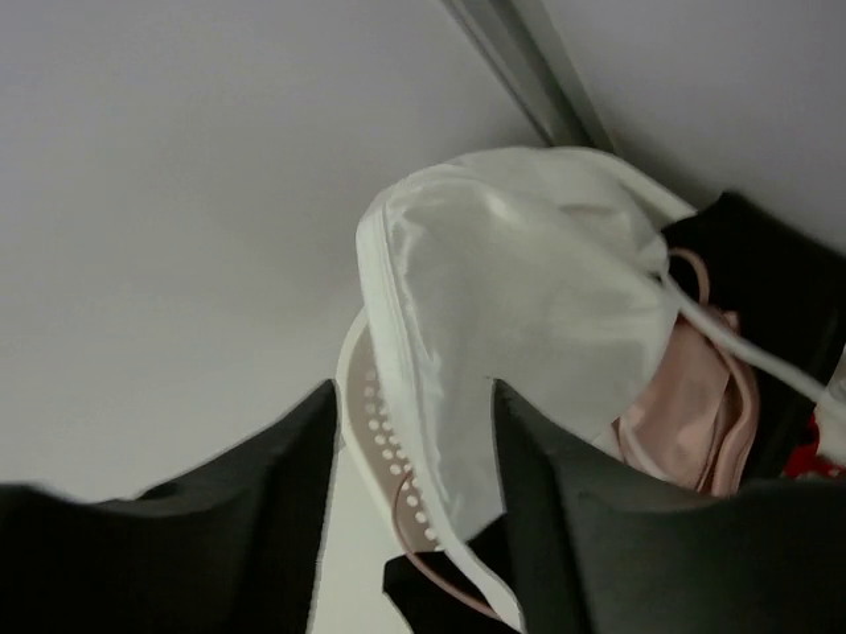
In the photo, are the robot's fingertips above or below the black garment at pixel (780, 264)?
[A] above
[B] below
B

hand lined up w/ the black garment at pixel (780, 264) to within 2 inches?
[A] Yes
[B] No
B

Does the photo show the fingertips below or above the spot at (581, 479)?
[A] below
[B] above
B

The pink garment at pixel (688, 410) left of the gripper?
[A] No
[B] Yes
A

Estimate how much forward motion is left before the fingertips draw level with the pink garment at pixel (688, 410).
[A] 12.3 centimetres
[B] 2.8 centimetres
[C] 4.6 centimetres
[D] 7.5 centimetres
B

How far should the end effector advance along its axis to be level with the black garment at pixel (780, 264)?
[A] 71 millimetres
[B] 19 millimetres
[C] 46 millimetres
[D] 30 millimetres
A

